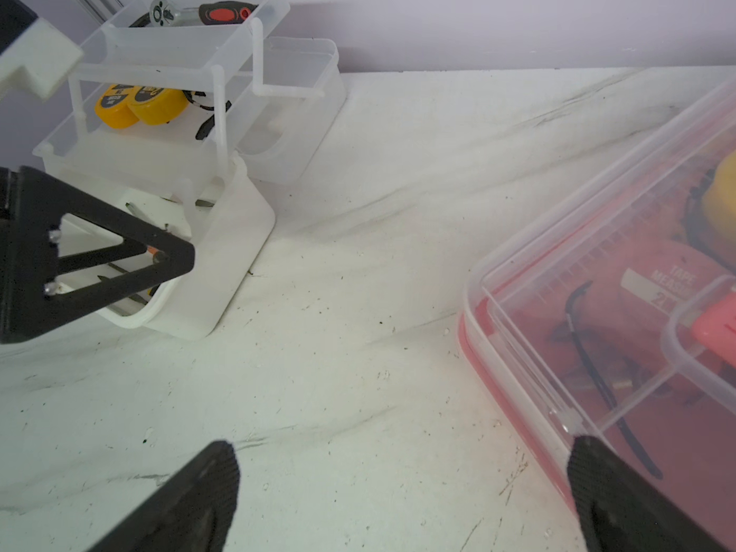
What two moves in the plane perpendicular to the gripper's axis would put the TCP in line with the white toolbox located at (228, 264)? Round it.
16 cm left, 6 cm down.
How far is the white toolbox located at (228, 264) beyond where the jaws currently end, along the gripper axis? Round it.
22 cm.
